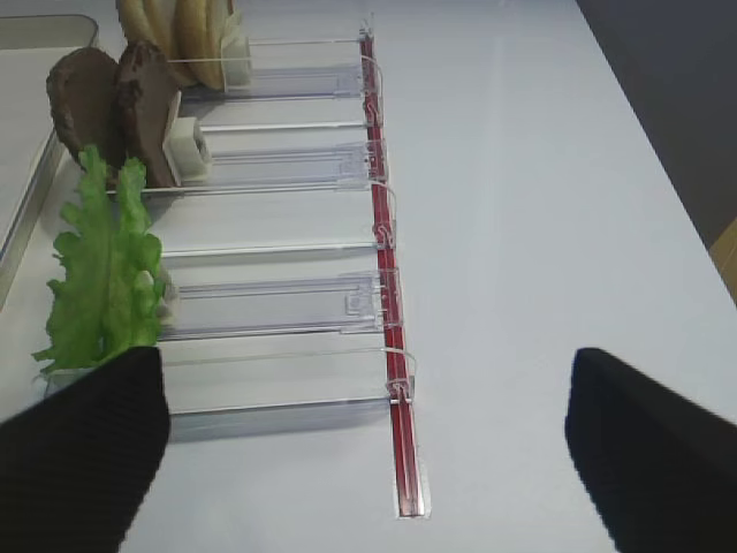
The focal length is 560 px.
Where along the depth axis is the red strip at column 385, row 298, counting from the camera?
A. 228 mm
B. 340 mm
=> B
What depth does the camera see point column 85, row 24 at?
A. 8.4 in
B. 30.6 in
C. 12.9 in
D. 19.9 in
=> D
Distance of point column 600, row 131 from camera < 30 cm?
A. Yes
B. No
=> B
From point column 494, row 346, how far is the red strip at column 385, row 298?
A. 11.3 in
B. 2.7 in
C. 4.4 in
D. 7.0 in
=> B
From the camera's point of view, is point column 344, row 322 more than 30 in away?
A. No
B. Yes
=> A
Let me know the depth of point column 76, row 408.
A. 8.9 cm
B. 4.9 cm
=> A
